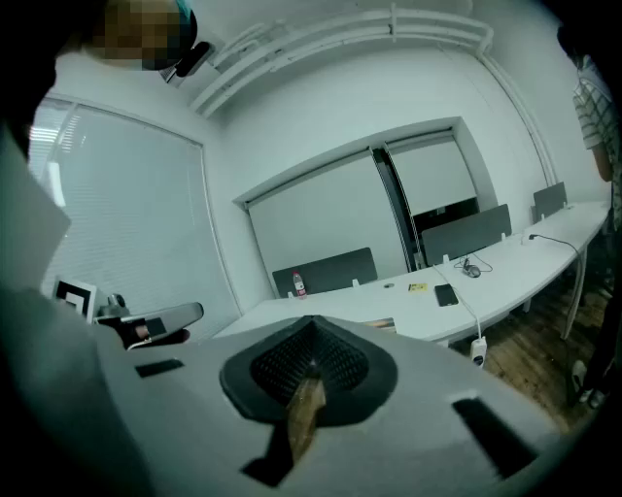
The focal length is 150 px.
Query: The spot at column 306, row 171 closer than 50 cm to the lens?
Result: no
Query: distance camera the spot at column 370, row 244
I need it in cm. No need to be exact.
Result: 113 cm
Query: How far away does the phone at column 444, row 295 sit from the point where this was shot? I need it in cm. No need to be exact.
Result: 49 cm
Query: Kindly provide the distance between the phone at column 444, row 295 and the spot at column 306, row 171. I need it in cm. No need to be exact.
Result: 131 cm
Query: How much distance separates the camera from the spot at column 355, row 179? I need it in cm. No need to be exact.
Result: 111 cm
